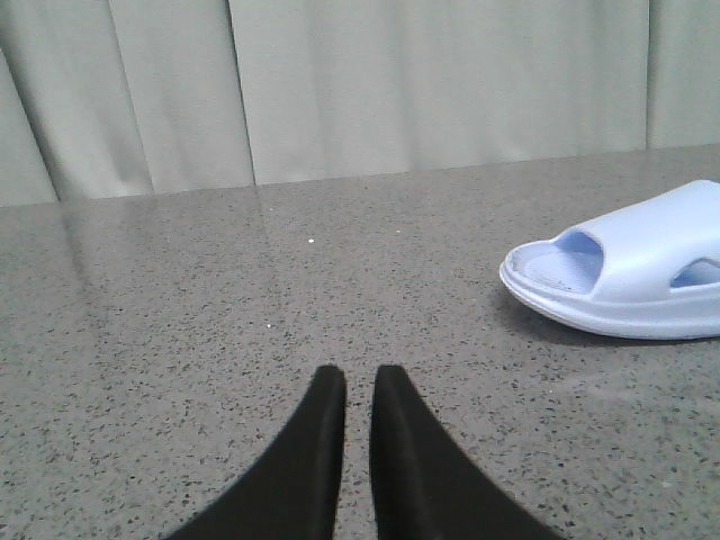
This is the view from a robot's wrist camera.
Query: Need the closer of the spot at x=321, y=349 and the spot at x=1, y=183 to the camera.
Result: spot at x=321, y=349
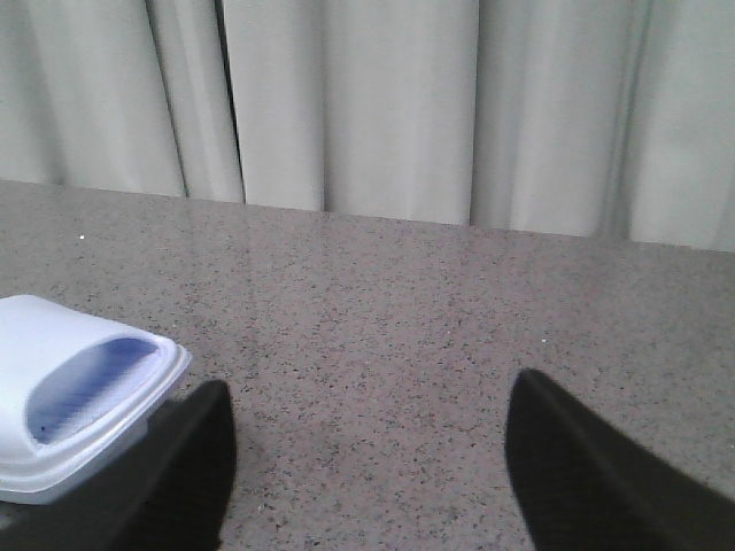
Query: Need the closer of the spot at x=5, y=416 and the spot at x=396, y=388 to the camera.
Result: spot at x=5, y=416
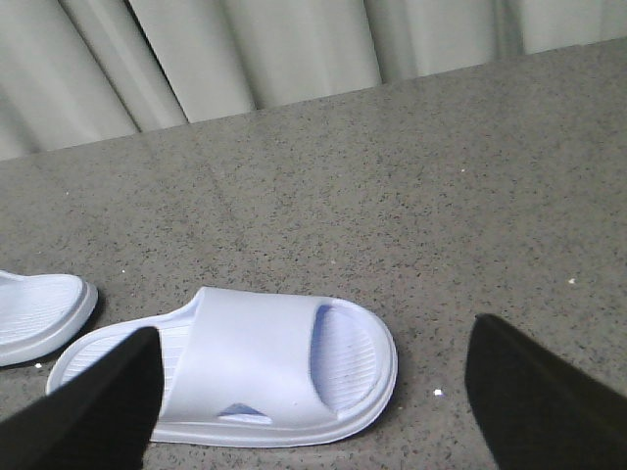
Query: Need the closer of the spot at x=188, y=293 and the spot at x=98, y=141 to the camera.
Result: spot at x=188, y=293
